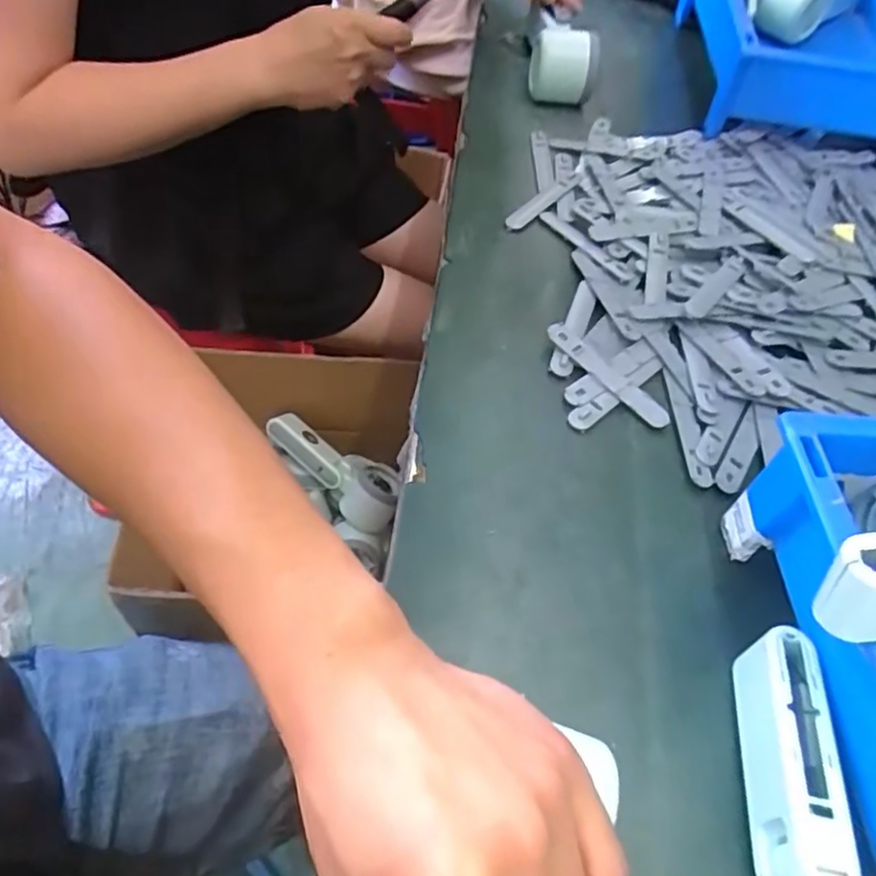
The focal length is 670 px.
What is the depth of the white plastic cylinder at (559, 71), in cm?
61.4
